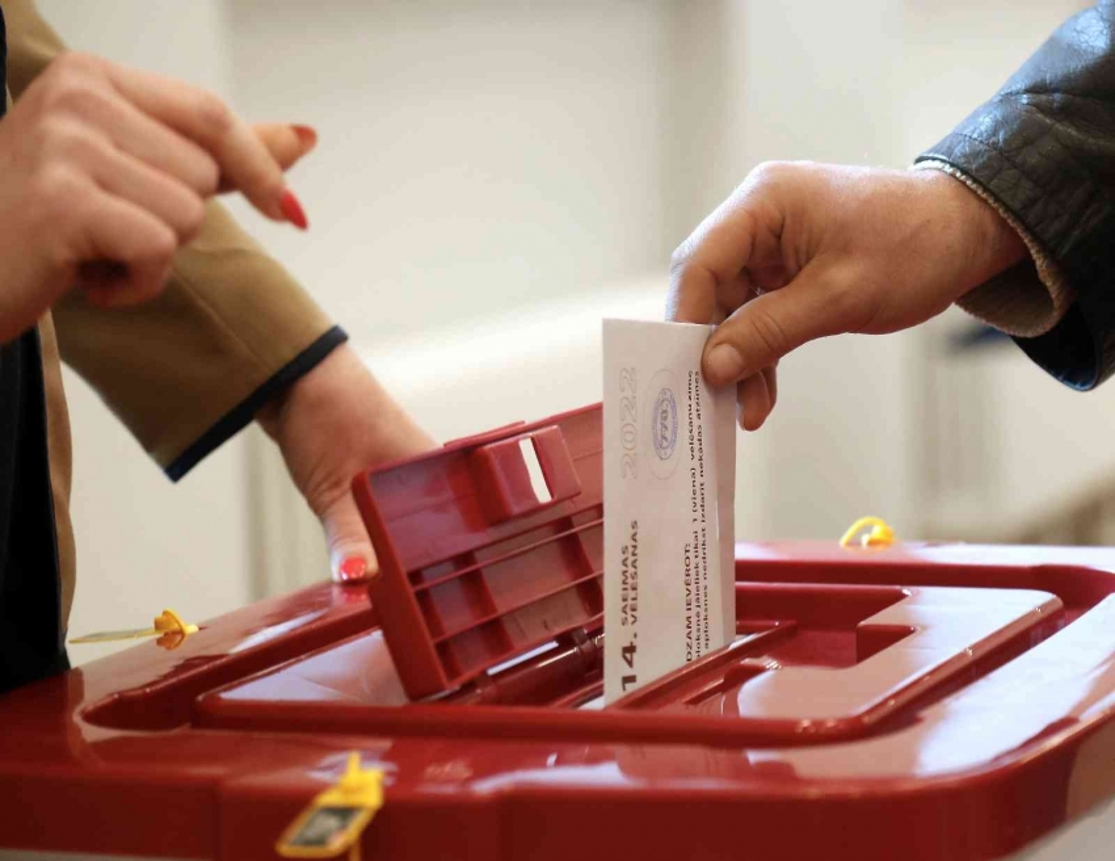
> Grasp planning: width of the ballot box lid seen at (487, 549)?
12.2 cm.
